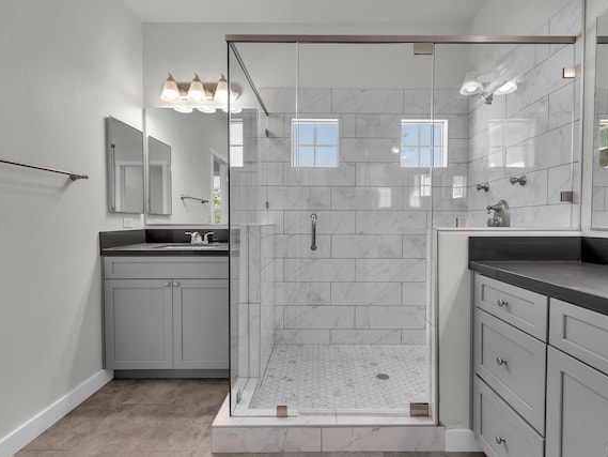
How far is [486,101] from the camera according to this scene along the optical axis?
6.49 feet

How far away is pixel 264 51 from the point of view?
1.88 metres

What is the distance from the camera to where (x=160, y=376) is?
8.43ft

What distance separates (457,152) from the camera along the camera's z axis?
2.04 metres

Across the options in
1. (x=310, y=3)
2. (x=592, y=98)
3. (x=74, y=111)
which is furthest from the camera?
(x=310, y=3)

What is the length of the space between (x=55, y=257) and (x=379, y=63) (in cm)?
224

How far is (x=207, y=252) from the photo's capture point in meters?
2.48

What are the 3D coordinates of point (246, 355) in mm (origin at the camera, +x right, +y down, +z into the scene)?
(-345, 766, 2106)

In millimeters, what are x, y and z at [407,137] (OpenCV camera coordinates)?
(651, -569, 2169)

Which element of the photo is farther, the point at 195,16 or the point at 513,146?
the point at 195,16

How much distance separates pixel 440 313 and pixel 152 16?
320 cm

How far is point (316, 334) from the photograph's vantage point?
97.1 inches

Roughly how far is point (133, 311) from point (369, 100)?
2.19 meters

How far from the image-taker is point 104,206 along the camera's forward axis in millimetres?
2529

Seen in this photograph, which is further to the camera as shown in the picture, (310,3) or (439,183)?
(310,3)

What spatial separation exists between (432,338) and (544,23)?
1.95 metres

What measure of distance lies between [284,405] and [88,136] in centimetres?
209

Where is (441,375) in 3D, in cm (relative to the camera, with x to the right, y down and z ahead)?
(70, 74, 175)

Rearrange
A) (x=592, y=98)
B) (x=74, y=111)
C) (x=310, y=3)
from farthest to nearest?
(x=310, y=3) → (x=74, y=111) → (x=592, y=98)

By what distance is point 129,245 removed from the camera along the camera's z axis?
2.77 m

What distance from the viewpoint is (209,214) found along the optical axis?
301 cm

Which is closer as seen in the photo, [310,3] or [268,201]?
[268,201]

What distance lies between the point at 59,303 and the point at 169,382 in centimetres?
93
